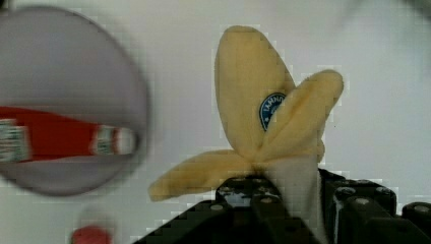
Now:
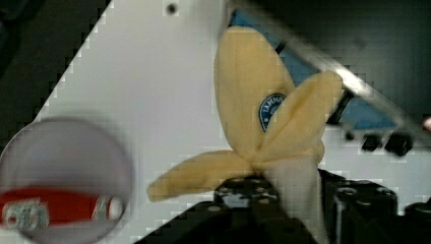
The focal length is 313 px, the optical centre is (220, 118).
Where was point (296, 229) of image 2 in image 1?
on the gripper
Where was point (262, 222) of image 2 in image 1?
on the gripper
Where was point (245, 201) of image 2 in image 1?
on the gripper
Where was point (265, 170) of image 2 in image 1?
moved
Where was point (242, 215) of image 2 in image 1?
on the gripper
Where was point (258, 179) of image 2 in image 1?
on the gripper
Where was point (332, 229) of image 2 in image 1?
on the gripper
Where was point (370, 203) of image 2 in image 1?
on the gripper
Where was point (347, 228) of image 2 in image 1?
on the gripper
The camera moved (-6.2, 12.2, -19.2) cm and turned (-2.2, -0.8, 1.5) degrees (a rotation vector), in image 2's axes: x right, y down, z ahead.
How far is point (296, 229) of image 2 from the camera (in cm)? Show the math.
Same point in image 1: it moves with the camera, so can't triangulate
Depth ≈ 8.7 cm
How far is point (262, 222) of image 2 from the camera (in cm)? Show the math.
Same point in image 1: it moves with the camera, so can't triangulate
Depth ≈ 9.2 cm
